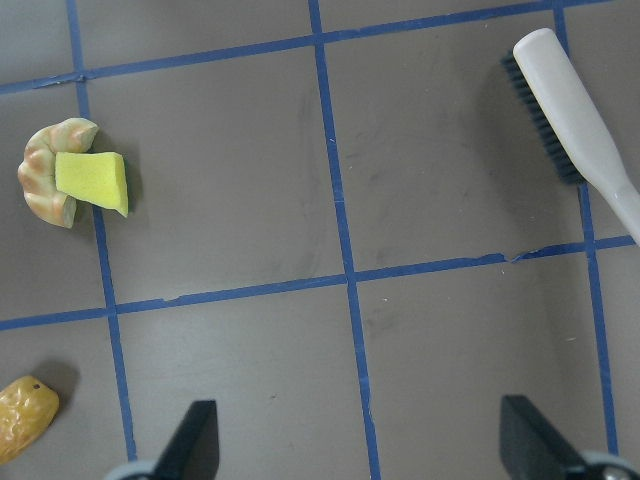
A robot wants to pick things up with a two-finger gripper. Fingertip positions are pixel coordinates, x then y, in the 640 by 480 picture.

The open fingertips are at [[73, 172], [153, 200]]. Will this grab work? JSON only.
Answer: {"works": false, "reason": "finger_hits_object"}

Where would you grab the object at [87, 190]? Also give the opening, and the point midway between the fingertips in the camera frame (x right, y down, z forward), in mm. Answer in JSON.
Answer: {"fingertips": [[105, 143], [119, 228]], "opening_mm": 86, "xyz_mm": [-214, -51, 463]}

